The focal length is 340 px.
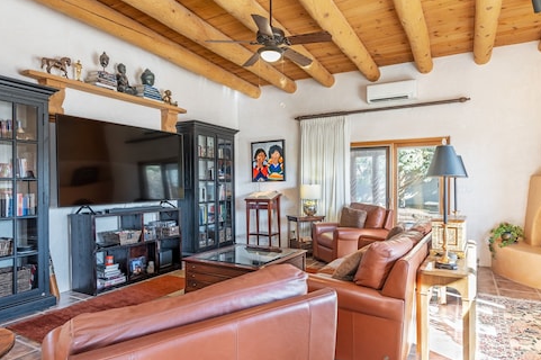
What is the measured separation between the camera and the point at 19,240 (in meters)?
3.38

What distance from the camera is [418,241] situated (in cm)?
252

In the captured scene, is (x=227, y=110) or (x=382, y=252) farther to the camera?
(x=227, y=110)

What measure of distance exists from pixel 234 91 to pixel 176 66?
4.84 ft

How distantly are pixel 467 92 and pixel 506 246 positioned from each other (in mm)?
2246

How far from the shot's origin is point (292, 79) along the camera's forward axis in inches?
244

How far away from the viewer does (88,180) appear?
3950 mm

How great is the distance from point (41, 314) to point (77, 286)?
2.25 feet

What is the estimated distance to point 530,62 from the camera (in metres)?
4.41

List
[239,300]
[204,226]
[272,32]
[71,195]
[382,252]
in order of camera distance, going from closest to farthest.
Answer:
[239,300], [382,252], [272,32], [71,195], [204,226]

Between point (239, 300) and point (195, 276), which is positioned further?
point (195, 276)

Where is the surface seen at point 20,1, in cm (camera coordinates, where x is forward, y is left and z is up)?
(373, 255, 183)

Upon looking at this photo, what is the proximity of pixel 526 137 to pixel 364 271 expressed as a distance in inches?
154

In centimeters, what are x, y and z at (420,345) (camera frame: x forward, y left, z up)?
(214, -98, -108)

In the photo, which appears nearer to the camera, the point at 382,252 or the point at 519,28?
the point at 382,252

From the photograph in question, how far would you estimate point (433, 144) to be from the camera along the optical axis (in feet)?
16.6

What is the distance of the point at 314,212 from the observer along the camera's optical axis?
19.2 feet

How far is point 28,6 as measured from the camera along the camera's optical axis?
12.4 feet

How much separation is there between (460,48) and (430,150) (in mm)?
1487

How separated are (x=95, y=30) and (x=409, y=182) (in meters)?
4.82

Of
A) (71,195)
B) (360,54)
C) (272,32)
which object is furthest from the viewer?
(360,54)

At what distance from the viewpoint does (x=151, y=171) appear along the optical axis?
15.4ft

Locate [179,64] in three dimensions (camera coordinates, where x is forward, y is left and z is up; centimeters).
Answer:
(499, 128, 164)
